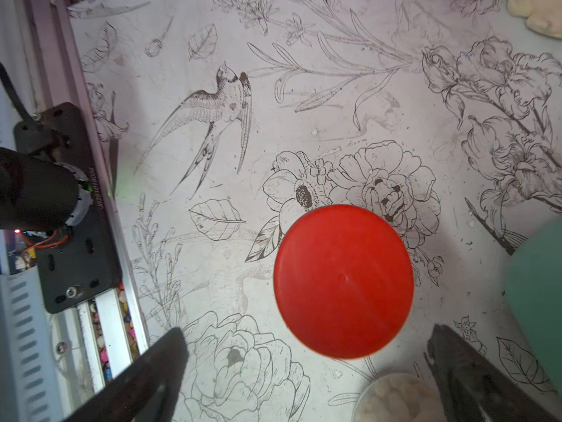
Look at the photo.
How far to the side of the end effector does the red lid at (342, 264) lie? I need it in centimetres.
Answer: Right 1.5 centimetres.
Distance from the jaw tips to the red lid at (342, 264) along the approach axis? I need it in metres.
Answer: About 0.027 metres.
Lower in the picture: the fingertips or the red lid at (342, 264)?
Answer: The fingertips.
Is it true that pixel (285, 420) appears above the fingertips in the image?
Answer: No.
